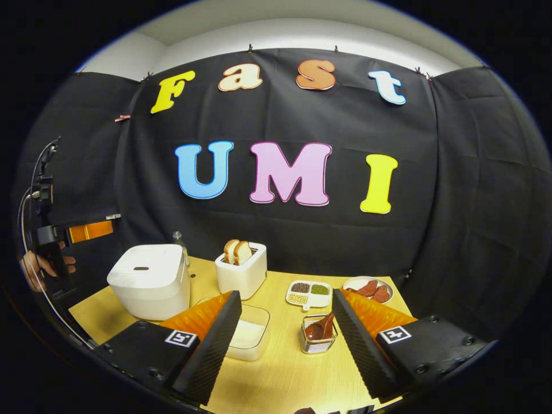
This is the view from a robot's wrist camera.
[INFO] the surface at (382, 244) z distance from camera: 79cm.
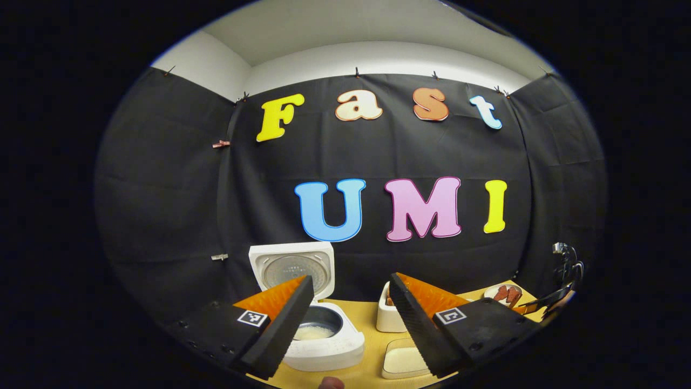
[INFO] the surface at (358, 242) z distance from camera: 75cm.
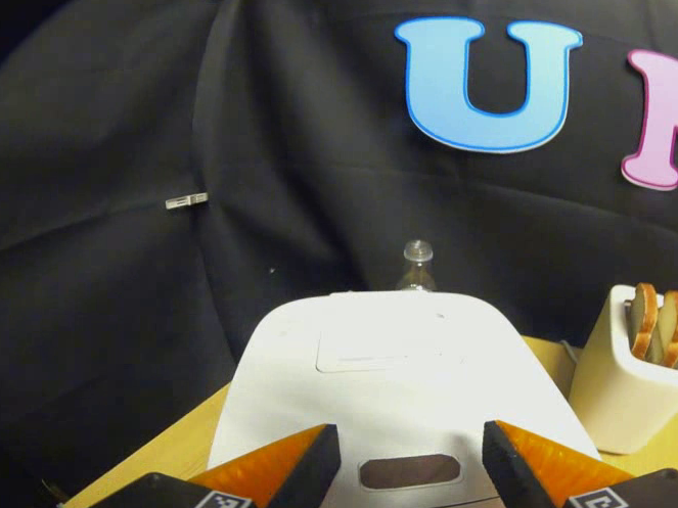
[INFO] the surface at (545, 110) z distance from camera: 41cm.
